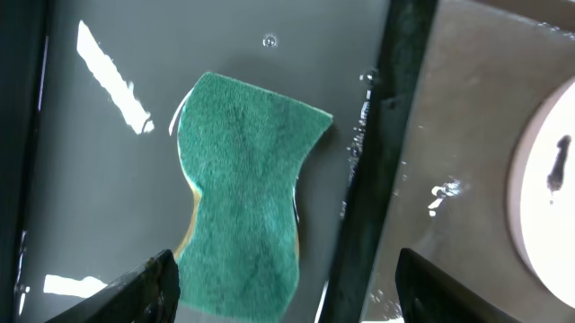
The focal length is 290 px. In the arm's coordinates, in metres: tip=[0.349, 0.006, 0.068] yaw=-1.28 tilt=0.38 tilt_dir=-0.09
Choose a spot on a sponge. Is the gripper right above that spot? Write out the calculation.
Sponge: pixel (247, 187)
Where the gripper would land: (271, 219)
Error right in the image ≈ -0.012 m
Error up in the image ≈ 0.016 m
Image right, in the arm's axes = (cos(yaw), sin(yaw)) = (cos(-1.28), sin(-1.28)) = (0.287, -0.958)
Image up, in the arm's axes = (-sin(yaw), cos(yaw)) = (0.958, 0.287)
Move = error right · image right + error up · image up = -0.012 · (0.287, -0.958) + 0.016 · (0.958, 0.287) = (0.012, 0.016) m
New position = tip + move = (0.349, 0.006) + (0.012, 0.016) = (0.361, 0.022) m
Distance to move = √(0.012² + 0.016²) = 0.02000 m
Lined up (within 0.02 m)? 0.02000 ≥ 0.02, so no
